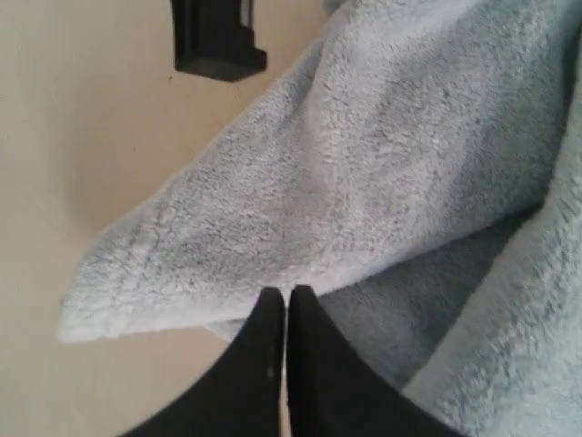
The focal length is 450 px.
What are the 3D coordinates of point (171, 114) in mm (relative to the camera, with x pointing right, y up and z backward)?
(-57, 41, -219)

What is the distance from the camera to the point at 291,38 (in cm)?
20.8

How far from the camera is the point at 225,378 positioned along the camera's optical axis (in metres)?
0.074

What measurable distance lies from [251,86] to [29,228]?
13.6 cm

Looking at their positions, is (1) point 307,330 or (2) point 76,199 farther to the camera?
(2) point 76,199

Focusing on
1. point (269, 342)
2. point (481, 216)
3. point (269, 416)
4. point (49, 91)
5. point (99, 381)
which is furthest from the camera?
point (49, 91)

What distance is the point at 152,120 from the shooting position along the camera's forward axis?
222 millimetres

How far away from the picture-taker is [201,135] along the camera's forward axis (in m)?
0.211

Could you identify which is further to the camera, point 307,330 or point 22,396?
point 22,396

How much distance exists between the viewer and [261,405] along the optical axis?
2.60 inches

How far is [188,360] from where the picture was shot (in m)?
0.189

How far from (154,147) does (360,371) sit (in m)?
0.169

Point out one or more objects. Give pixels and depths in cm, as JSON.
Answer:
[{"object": "table", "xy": [72, 137], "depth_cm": 23.5}]

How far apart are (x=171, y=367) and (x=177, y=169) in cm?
8.7

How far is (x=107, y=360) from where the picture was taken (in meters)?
0.201

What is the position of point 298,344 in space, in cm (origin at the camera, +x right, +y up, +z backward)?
(0.2, -2.9, -9.0)

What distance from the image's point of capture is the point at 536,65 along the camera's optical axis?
153 millimetres

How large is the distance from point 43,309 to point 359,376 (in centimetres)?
19.4
